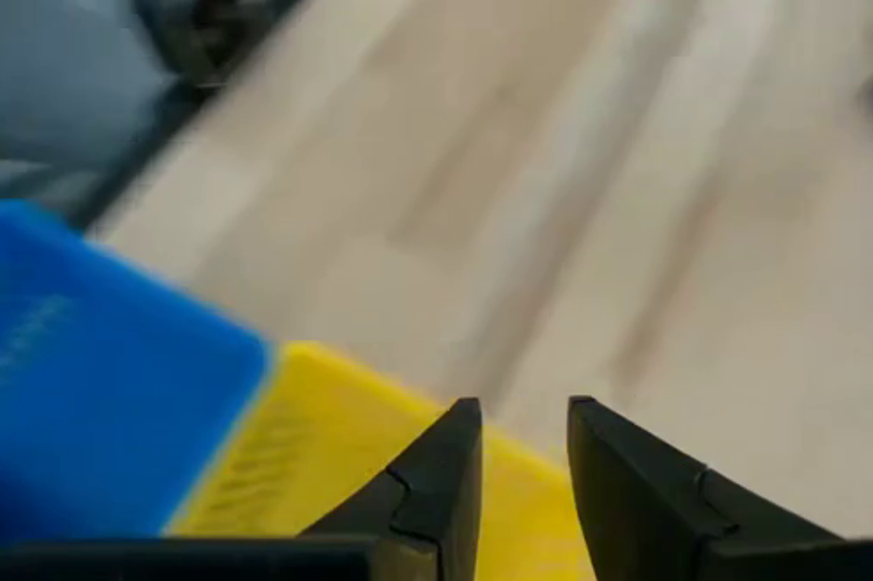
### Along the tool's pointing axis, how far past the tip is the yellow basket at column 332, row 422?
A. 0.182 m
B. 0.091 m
B.

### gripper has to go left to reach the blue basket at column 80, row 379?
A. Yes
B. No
A.

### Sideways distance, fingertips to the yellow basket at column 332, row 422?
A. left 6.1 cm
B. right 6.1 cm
A.

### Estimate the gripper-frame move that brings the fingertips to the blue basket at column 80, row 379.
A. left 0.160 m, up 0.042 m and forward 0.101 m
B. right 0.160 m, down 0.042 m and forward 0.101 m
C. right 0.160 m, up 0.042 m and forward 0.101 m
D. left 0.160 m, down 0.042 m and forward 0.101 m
D.

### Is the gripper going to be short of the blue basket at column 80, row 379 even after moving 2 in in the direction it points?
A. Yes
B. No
A.

